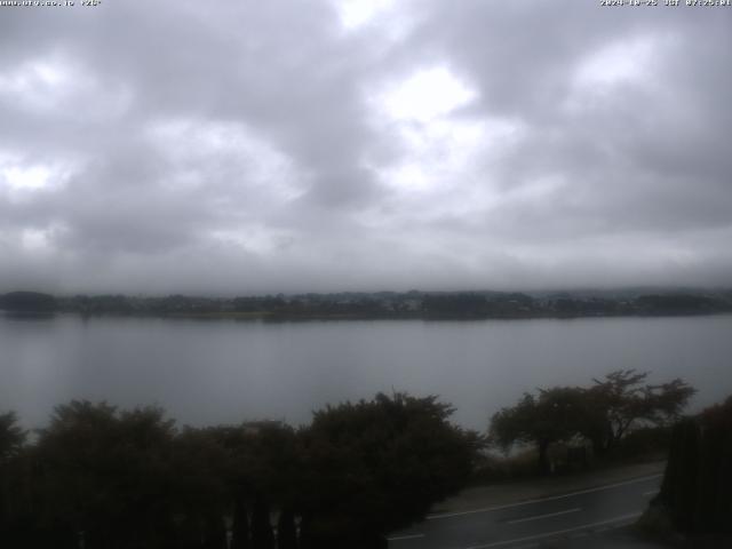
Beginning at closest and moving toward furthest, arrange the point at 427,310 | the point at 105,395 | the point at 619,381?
the point at 105,395 < the point at 619,381 < the point at 427,310

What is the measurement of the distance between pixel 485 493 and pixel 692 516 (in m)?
6.49

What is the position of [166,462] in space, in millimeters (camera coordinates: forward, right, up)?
(10320, -2973, -2802)

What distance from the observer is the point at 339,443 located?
1258 cm

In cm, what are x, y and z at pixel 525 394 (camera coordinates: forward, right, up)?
(2334, 538, -403)

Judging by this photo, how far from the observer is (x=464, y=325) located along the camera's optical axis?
44219 millimetres

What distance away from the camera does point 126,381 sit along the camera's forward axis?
22.9 m

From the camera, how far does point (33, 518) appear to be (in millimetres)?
9984

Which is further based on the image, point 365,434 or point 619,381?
point 619,381

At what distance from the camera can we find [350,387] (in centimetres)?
2608

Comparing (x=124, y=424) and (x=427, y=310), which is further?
(x=427, y=310)

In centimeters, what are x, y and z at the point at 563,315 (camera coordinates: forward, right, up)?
(4100, 1167, -240)

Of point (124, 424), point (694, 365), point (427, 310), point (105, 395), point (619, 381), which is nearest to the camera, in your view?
point (124, 424)

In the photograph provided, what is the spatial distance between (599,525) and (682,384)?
1366 cm

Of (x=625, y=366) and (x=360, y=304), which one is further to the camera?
(x=360, y=304)

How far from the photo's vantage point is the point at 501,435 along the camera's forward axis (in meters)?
21.9

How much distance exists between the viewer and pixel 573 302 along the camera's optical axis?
39344 mm

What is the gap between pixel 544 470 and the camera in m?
20.9

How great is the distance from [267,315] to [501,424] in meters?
17.8

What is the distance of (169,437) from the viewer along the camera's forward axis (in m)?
11.2

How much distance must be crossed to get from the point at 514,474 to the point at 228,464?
11.9 meters

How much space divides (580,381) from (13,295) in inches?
900

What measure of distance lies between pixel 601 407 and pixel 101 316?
20.3 m
